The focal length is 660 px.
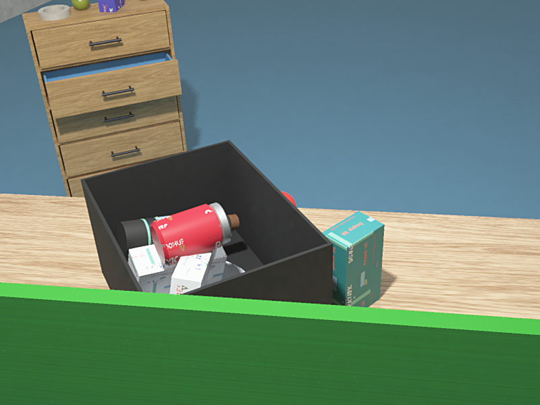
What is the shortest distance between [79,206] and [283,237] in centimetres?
59.5

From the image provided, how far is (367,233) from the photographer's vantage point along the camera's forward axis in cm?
112.7

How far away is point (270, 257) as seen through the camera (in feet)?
4.226

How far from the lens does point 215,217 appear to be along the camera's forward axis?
43.40 inches

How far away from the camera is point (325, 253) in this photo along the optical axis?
1.029 m

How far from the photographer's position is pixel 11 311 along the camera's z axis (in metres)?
0.657

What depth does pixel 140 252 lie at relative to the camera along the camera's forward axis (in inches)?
46.89

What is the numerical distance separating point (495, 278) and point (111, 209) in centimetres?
75.3

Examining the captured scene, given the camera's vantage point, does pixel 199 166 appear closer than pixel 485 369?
No

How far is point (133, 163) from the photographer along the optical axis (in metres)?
2.766

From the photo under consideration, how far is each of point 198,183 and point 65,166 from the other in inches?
58.02

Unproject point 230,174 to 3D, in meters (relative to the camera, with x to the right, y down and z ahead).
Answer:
(-0.081, -0.058, 1.365)

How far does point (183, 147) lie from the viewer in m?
2.822

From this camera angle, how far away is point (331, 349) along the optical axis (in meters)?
0.621

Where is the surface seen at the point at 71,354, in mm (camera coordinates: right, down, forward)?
(-203, 155, 679)

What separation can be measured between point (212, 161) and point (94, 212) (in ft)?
0.885

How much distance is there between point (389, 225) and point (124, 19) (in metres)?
1.471

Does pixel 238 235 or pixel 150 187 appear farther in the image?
pixel 238 235

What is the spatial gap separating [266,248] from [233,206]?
157 mm

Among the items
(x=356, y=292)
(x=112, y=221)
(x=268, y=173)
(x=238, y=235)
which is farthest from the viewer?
(x=268, y=173)

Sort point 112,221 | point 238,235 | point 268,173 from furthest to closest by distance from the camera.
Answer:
point 268,173 > point 238,235 > point 112,221

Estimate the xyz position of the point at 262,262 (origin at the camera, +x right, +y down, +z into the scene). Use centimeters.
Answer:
(-1.6, 12.2, 134.1)

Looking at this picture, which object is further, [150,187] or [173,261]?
[150,187]
